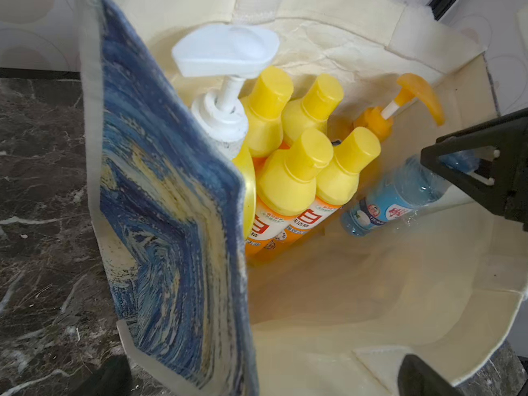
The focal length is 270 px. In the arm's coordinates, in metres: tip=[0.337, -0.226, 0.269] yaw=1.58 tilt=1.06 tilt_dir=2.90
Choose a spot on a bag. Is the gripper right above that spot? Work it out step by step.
Bag: pixel (225, 328)
Spot straight below the gripper: (168, 382)
Offset right in the picture ≈ -0.014 m, after correcting for the viewing angle (in raw pixels, the point is right of the landing spot)
Offset up in the picture ≈ 0.012 m
Picture right, in the arm's axes = (cos(yaw), sin(yaw)) = (cos(1.58), sin(1.58)) = (-0.009, 1.000)
Picture up, in the arm's axes = (-sin(yaw), cos(yaw)) = (-1.000, -0.009)
Move = offset right × picture right + offset up × picture up = -0.014 × (-0.009, 1.000) + 0.012 × (-1.000, -0.009) = (-0.012, -0.014) m
Target = tip + move = (0.337, -0.226) + (-0.012, -0.014) = (0.325, -0.240) m
Distance to move = √((-0.012)² + (-0.014)²) = 0.018 m
Lined up (within 0.02 m)? 0.018 < 0.02, so yes
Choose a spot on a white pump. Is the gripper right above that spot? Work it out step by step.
White pump: pixel (228, 50)
Spot straight below the gripper: (168, 382)
Offset right in the picture ≈ -0.031 m, after correcting for the viewing angle (in raw pixels, the point is right of the landing spot)
Offset up in the picture ≈ 0.111 m
Picture right, in the arm's axes = (cos(yaw), sin(yaw)) = (cos(1.58), sin(1.58)) = (-0.009, 1.000)
Picture up, in the arm's axes = (-sin(yaw), cos(yaw)) = (-1.000, -0.009)
Move = offset right × picture right + offset up × picture up = -0.031 × (-0.009, 1.000) + 0.111 × (-1.000, -0.009) = (-0.111, -0.032) m
Target = tip + move = (0.337, -0.226) + (-0.111, -0.032) = (0.226, -0.258) m
Distance to move = √((-0.111)² + (-0.032)²) = 0.116 m
Lined up (within 0.02 m)? 0.116 ≥ 0.02, so no
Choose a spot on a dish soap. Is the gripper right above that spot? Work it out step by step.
Dish soap: pixel (292, 167)
Spot straight below the gripper: (168, 382)
Offset right in the picture ≈ 0.037 m
Offset up in the picture ≈ 0.123 m
Picture right, in the arm's axes = (cos(yaw), sin(yaw)) = (cos(1.58), sin(1.58)) = (-0.009, 1.000)
Picture up, in the arm's axes = (-sin(yaw), cos(yaw)) = (-1.000, -0.009)
Move = offset right × picture right + offset up × picture up = 0.037 × (-0.009, 1.000) + 0.123 × (-1.000, -0.009) = (-0.123, 0.036) m
Target = tip + move = (0.337, -0.226) + (-0.123, 0.036) = (0.214, -0.190) m
Distance to move = √((-0.123)² + 0.036²) = 0.128 m
Lined up (within 0.02 m)? 0.128 ≥ 0.02, so no
